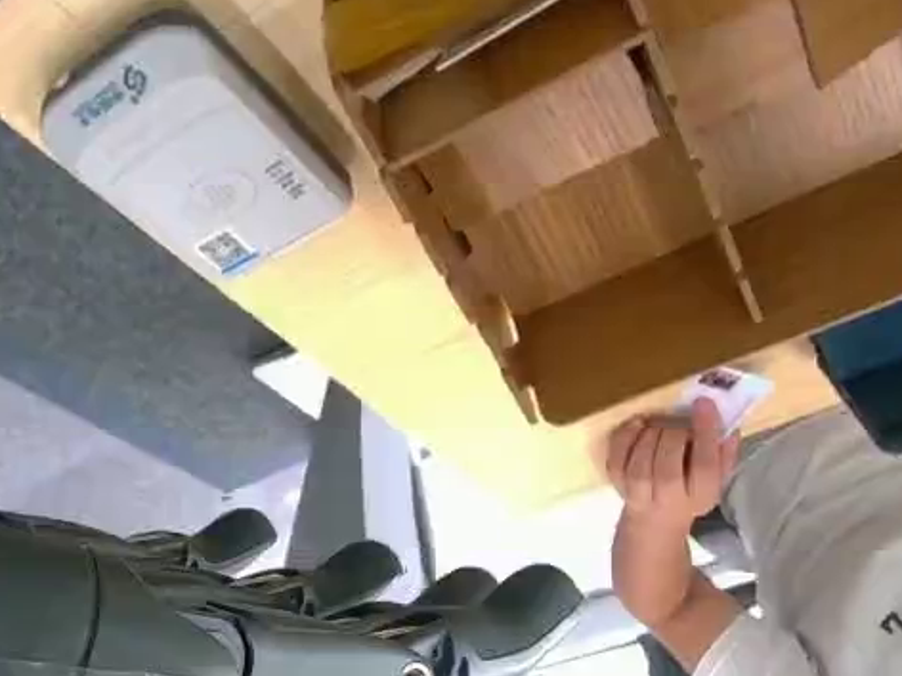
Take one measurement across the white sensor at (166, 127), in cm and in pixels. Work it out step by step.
True size ≈ 12.0 cm
Edge pixels: (97, 58), (286, 247)
Apparent size = √((286 - 97)² + (247 - 58)²) = 267 px
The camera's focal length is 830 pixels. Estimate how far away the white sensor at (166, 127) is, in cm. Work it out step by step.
Distance = focal length · true size / apparent size = 830 · 12.0 / 267 = 37.3 cm
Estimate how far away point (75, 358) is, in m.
1.77
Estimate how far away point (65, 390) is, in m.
1.85
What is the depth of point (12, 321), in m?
1.65
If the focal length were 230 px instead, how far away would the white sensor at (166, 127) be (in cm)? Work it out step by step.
Distance = focal length · true size / apparent size = 230 · 12.0 / 267 = 10.3 cm
